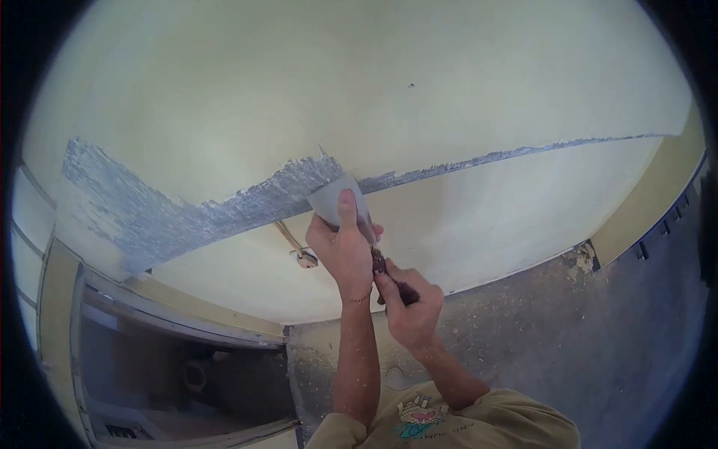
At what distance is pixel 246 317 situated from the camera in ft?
3.710

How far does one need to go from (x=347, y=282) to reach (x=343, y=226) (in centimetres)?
6.3

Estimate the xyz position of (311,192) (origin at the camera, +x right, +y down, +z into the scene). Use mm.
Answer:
(-66, -45, 276)

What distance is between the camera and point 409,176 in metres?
0.282

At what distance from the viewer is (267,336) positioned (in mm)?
1365

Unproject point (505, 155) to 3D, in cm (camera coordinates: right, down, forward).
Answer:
(19.2, -9.9, 26.2)

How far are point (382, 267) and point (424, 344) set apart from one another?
0.388 ft

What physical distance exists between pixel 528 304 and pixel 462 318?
1.579ft

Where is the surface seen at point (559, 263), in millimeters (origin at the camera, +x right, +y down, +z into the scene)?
(1379, 250, 1188)

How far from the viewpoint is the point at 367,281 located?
10.19 inches

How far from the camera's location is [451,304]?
128.4 cm

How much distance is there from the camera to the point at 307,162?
9.42 inches

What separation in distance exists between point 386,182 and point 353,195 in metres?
0.048

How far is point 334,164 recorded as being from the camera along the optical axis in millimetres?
248

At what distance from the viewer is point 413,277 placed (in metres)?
0.266

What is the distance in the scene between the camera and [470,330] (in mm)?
1194
